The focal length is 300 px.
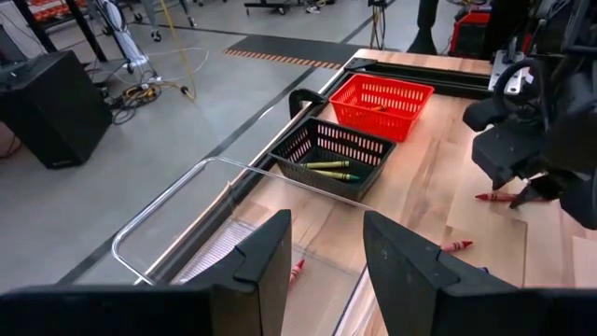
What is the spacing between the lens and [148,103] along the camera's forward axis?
259.9cm

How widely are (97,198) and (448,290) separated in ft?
6.917

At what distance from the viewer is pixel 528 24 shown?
66.7 cm

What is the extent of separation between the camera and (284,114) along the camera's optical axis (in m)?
2.213

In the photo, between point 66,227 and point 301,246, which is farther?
point 66,227

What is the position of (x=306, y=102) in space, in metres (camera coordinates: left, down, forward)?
(-0.011, -0.139, 0.615)

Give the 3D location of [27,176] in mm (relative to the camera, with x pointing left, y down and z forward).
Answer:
(1827, 41, 1995)

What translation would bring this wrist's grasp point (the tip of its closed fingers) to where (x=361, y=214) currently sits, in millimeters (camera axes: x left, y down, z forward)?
(-72, 40, 301)

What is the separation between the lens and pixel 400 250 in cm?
7.5

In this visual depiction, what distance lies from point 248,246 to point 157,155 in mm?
2172

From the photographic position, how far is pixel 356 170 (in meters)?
0.468

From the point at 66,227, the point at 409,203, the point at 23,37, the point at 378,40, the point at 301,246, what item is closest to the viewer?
the point at 301,246

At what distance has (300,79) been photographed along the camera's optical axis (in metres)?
2.591

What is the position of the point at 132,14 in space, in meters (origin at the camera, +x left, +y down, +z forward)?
(2.395, -2.223, 4.255)

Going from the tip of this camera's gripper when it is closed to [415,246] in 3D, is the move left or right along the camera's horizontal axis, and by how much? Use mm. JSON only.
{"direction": "right", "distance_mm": 19}

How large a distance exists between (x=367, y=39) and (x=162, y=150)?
2251mm

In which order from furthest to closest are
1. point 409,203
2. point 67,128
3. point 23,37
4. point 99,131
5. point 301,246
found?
point 23,37, point 99,131, point 67,128, point 409,203, point 301,246

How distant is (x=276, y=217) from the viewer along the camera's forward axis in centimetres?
9.7

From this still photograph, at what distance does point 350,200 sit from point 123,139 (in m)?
2.272

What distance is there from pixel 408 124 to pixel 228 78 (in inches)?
100.85

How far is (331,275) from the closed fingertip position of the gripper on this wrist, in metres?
0.264

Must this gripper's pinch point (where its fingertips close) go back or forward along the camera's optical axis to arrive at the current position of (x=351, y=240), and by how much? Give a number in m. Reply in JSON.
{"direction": "forward", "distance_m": 0.273}

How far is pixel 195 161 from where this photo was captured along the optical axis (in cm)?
192.6

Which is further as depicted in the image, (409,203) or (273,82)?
(273,82)

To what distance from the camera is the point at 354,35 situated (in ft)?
10.405

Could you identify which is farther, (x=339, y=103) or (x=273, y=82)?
(x=273, y=82)

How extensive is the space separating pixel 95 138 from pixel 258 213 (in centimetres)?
226.6
